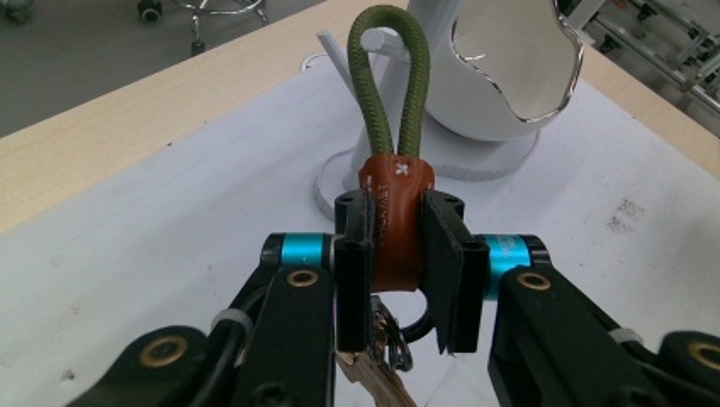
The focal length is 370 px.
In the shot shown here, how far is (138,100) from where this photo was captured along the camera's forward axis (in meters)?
0.29

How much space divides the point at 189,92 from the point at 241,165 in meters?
0.10

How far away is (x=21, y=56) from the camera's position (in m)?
0.99

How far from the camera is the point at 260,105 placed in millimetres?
296

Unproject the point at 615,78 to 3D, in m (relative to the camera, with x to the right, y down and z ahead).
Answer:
(0.332, -0.162, 0.475)

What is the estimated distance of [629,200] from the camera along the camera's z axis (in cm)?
34.5

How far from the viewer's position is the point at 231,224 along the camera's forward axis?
0.799 ft

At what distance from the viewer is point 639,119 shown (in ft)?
1.44

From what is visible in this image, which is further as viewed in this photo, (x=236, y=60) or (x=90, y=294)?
(x=236, y=60)

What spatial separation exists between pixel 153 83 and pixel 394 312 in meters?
0.27

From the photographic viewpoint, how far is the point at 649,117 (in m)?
0.45

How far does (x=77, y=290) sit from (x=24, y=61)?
1166mm

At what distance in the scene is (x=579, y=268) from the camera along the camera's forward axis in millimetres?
294

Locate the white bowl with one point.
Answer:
(500, 77)

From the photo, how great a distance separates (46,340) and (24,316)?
0.059 ft

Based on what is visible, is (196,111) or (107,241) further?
(196,111)

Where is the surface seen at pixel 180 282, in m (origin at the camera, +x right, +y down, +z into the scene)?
(-0.107, 0.047, 0.219)
